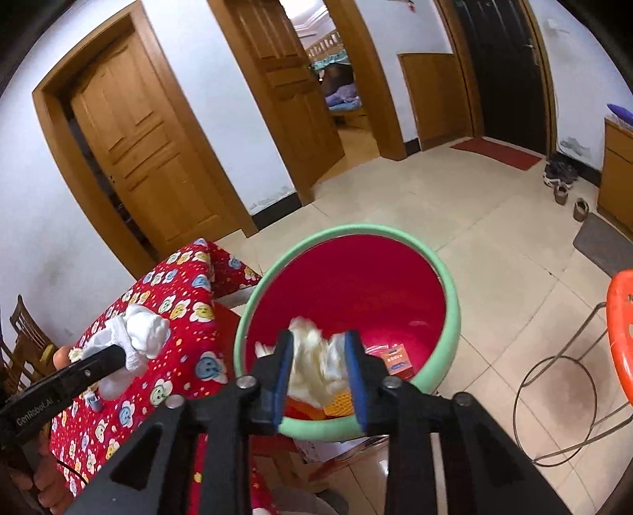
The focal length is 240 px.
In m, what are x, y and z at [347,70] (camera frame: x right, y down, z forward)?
(0.448, -2.979, 2.586)

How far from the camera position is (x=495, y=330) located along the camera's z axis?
2.010 feet

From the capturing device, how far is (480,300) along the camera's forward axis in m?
0.710

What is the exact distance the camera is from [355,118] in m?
2.837

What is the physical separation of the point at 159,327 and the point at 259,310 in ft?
0.535

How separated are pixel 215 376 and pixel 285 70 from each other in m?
2.082

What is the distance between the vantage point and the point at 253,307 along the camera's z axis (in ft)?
0.974

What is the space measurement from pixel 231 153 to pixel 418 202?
3.748 feet

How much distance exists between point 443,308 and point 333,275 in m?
0.168

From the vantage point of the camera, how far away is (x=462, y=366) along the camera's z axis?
1.926 ft

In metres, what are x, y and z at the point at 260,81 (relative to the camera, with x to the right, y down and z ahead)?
(-0.338, -1.159, 1.078)

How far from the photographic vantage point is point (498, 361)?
540mm

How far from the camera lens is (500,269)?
75.6cm

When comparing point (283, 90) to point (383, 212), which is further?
point (283, 90)

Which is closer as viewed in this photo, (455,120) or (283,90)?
(283,90)

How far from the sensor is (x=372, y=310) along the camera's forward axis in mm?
378

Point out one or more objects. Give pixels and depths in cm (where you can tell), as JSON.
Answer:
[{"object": "orange stool", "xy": [621, 329]}, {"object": "bin", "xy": [451, 285], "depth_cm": 18.7}, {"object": "crumpled pale wrapper", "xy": [317, 365]}]
